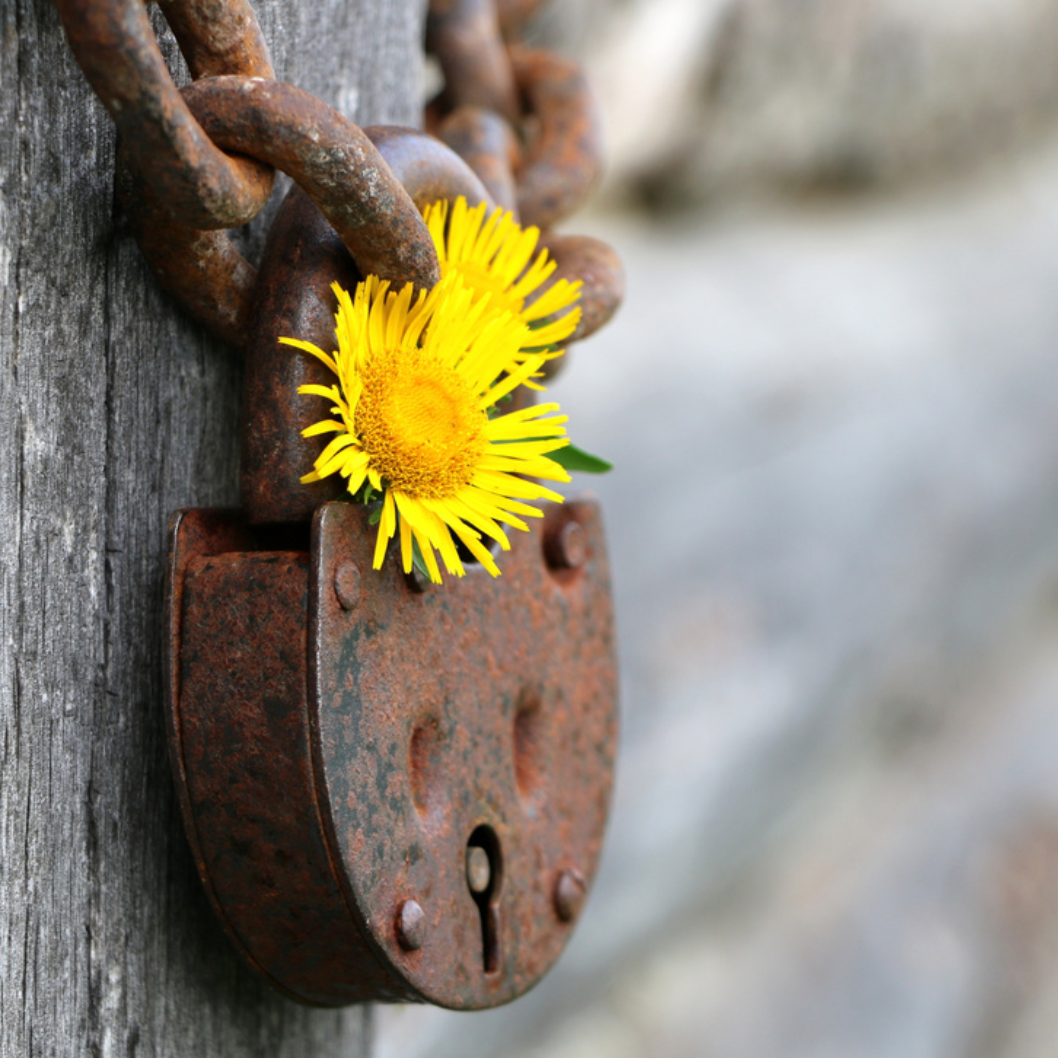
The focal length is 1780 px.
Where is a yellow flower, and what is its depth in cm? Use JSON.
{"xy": [435, 418], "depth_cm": 24.2}
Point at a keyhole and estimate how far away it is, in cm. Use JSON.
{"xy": [486, 891], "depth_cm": 27.0}
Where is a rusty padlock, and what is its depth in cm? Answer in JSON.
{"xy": [382, 701], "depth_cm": 24.7}
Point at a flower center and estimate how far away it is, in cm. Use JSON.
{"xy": [420, 423], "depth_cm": 24.1}
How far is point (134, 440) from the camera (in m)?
0.24
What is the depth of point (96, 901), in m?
0.24
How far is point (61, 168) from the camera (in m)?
0.23
